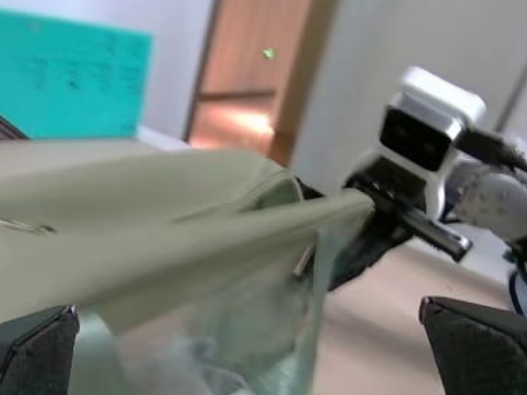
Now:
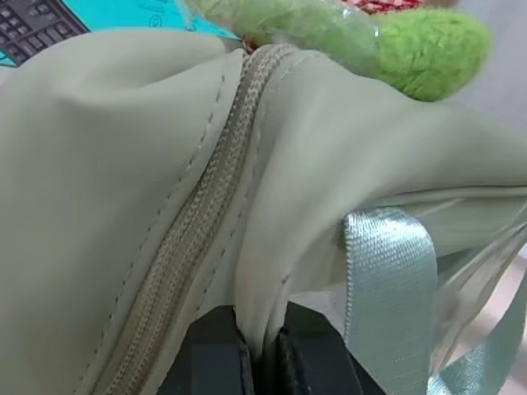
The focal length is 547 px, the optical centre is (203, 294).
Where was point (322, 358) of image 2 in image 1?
on the gripper
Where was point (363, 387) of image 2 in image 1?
on the gripper
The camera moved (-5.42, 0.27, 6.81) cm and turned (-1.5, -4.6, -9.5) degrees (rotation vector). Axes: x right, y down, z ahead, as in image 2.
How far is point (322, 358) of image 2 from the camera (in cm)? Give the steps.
Match in image 1: it moves with the camera, so can't triangulate
Estimated depth ≈ 7.5 cm
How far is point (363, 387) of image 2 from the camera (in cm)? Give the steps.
Match in image 1: it moves with the camera, so can't triangulate
Estimated depth ≈ 7.0 cm
